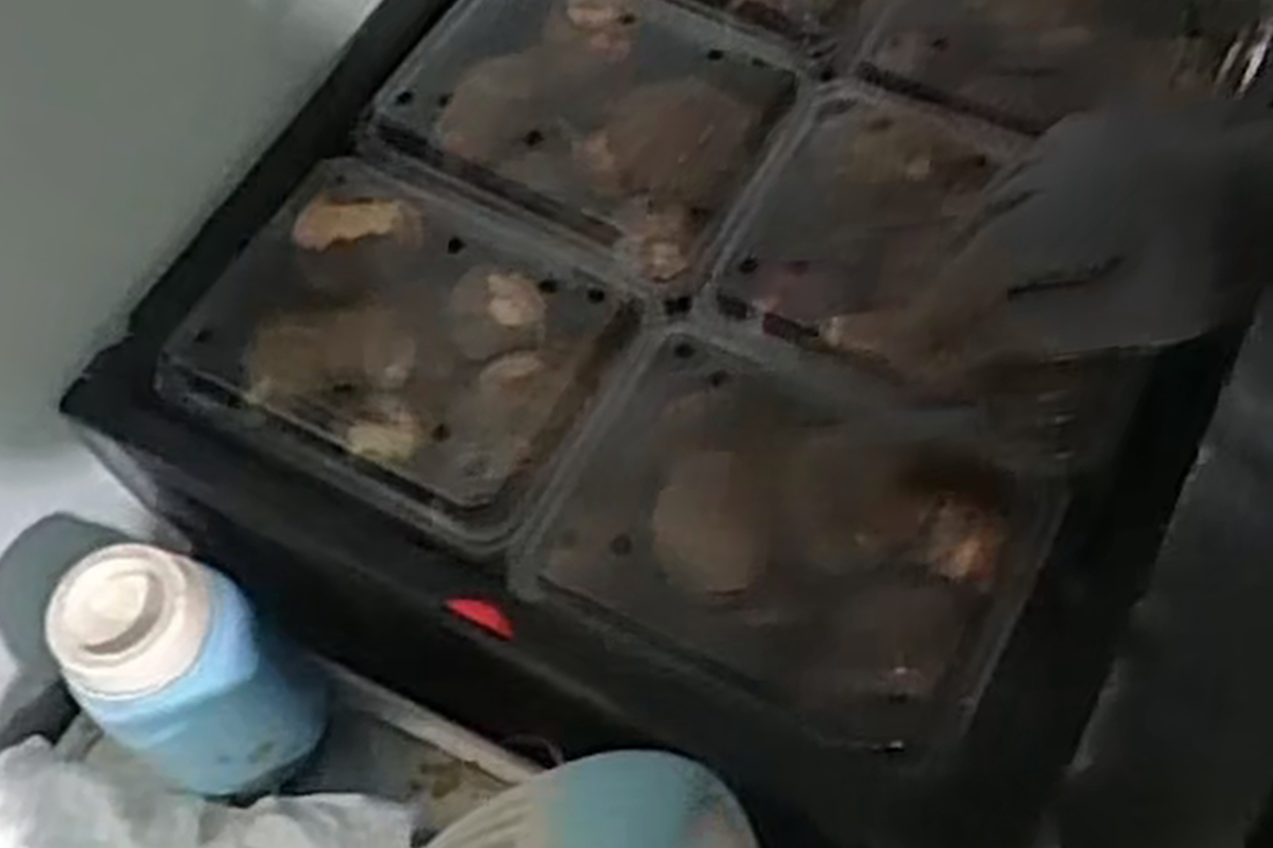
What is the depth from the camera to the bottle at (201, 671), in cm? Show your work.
Opposite edges: (72, 564), (288, 780)
Real size across the view ≈ 12.2 cm
Size in pixels = √((288 - 72)² + (780 - 564)²) = 305 px
Focal length ≈ 1450 px
Distance = focal length × real size / size in pixels = 1450 × 12.2 / 305 = 58.0 cm
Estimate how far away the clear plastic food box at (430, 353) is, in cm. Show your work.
Opposite edges: (233, 259), (560, 447)
Real size across the view ≈ 15.4 cm
Size in pixels = √((560 - 233)² + (447 - 259)²) = 377 px
Distance = focal length × real size / size in pixels = 1450 × 15.4 / 377 = 59.2 cm
